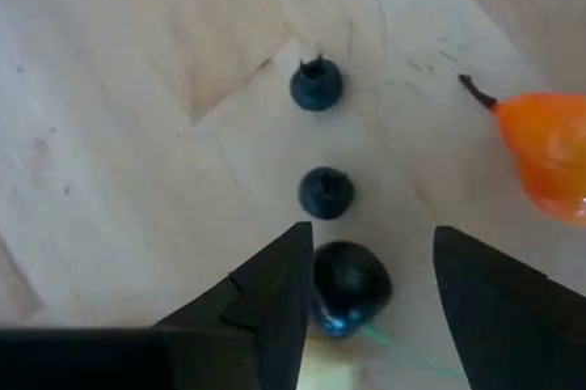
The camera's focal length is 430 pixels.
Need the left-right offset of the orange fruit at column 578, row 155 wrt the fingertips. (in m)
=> 0.041 meters to the right.
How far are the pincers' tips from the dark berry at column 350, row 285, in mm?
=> Around 14 millimeters.
